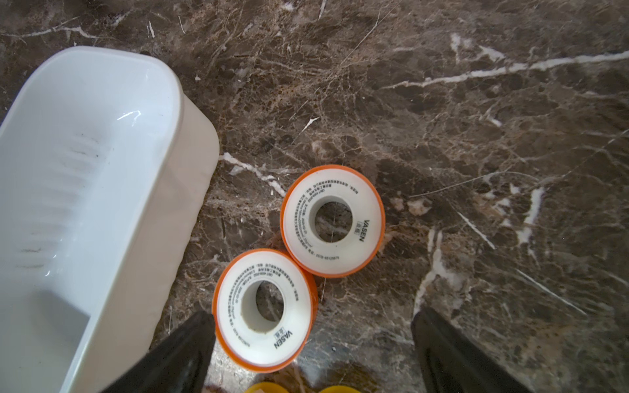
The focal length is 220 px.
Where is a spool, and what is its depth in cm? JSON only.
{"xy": [330, 183], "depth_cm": 15.8}
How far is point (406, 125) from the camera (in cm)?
17.9
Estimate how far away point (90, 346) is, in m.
0.12
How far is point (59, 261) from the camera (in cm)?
21.5
